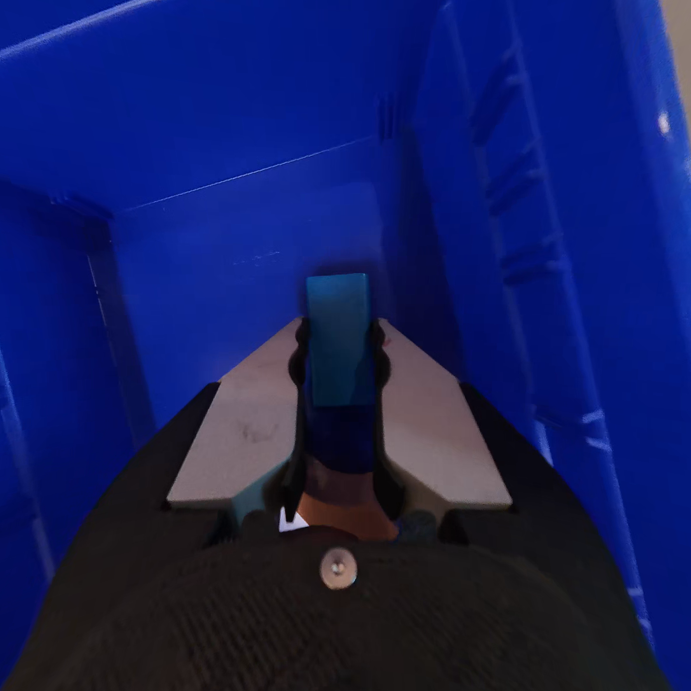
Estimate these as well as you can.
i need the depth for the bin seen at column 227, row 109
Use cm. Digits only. 12.4
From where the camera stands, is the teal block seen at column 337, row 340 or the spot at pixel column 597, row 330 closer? spot at pixel column 597, row 330
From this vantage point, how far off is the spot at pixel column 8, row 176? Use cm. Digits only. 13.1
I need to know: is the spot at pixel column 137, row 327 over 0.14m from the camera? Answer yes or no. Yes.
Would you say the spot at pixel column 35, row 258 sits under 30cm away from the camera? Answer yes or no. Yes.
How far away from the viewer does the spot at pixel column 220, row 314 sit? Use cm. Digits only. 16.6
